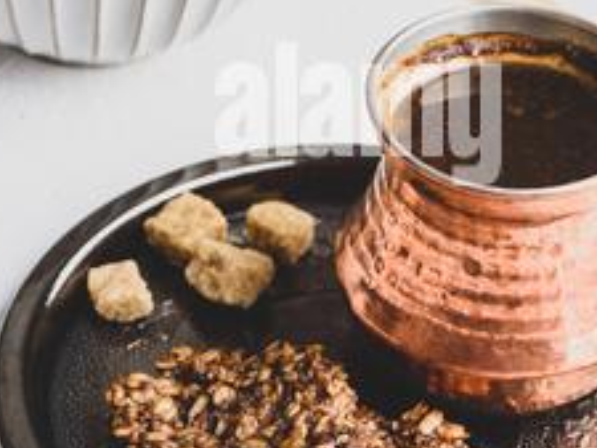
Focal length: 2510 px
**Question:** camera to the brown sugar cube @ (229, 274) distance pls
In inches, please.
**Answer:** Approximately 29.2 in.

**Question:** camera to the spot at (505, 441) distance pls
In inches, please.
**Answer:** Approximately 27.8 in.

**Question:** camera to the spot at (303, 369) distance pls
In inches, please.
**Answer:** Approximately 27.5 in.

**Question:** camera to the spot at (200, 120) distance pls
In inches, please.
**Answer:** Approximately 32.9 in.

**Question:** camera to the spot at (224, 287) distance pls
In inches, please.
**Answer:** Approximately 29.2 in.

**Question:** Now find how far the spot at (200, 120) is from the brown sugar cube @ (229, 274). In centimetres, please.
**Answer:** approx 10.6 cm

